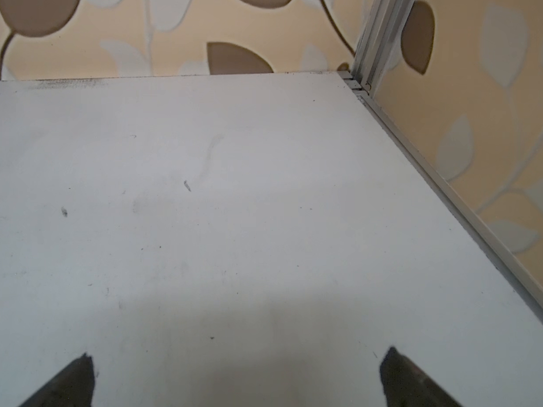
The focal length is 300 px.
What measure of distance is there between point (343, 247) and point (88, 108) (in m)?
0.318

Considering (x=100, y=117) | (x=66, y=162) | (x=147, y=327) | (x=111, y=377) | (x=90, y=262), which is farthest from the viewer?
(x=100, y=117)

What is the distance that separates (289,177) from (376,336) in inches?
5.80

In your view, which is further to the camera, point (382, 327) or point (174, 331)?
point (382, 327)

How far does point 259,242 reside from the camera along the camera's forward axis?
0.765ft

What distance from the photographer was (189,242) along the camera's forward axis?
0.731ft

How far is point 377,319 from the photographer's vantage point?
20.9cm

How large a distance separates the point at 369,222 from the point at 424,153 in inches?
5.14

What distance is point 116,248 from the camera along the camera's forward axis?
20.7 centimetres

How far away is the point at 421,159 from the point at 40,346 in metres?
0.376

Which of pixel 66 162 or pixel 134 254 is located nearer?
pixel 134 254

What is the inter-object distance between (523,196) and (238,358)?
26.3 centimetres

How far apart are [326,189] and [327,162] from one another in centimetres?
4.1

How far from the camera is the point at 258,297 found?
203 mm

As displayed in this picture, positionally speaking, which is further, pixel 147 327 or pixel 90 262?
pixel 90 262

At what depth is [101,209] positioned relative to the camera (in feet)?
0.753

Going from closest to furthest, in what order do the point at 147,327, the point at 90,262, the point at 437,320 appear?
the point at 147,327 → the point at 90,262 → the point at 437,320

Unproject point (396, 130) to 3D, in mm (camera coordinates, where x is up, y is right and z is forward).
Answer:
(80, 146, 381)

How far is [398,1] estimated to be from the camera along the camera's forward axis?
1.258 feet

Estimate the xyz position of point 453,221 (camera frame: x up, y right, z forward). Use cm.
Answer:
(-1.6, 16.6, 30.2)

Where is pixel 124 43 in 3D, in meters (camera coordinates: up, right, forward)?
(0.202, -0.200, 0.380)

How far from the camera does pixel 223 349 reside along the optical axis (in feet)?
0.576

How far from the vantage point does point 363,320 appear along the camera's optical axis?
205 millimetres
